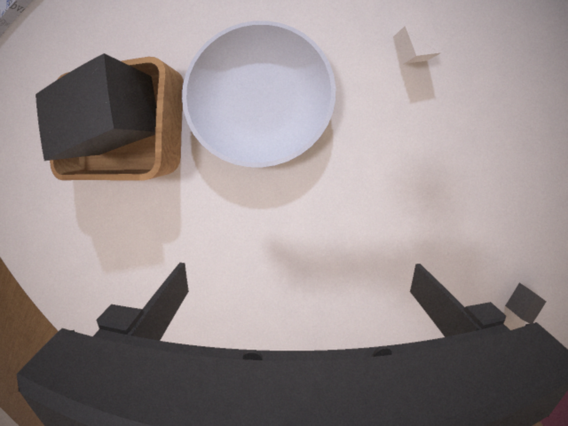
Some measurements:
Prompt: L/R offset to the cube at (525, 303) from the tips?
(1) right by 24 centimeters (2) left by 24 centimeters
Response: (1)

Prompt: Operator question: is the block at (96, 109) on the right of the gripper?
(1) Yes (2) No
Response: (2)

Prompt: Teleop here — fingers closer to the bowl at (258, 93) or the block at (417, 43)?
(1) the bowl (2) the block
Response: (1)

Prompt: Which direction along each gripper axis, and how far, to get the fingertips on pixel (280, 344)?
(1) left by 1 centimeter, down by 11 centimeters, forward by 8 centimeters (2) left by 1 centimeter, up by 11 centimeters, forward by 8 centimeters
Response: (1)

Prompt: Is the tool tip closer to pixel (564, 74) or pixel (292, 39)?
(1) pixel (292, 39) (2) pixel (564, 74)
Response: (1)

